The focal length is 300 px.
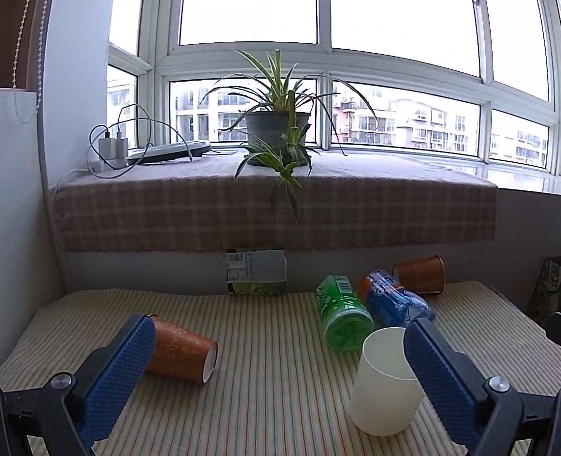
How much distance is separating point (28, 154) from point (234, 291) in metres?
0.47

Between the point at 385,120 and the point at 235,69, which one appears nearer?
the point at 235,69

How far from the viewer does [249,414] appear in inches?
10.70

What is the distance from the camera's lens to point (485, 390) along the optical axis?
0.06 meters

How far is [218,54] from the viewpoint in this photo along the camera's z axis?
1.12 meters

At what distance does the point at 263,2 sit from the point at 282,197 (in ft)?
3.64

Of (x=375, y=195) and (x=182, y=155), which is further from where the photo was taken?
(x=182, y=155)

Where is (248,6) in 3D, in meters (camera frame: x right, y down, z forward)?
(-0.136, -0.985, 1.080)

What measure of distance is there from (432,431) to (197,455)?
0.779 feet

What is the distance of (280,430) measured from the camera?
0.25 metres

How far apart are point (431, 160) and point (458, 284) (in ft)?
3.21

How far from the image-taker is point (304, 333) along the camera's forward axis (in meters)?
0.41

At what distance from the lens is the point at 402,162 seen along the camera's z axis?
0.77m

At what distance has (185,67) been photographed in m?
1.11

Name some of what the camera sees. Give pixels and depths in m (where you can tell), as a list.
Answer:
- striped cloth (265, 413): 0.275 m
- carton (256, 272): 0.480 m
- potted plant (276, 131)
- green bottle (342, 317): 0.354 m
- blue bottle (397, 303): 0.384 m

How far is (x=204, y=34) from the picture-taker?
110.2cm

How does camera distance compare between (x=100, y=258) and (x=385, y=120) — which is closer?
(x=100, y=258)

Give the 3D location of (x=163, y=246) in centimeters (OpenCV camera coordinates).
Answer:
(-21.2, 3.2, 52.5)
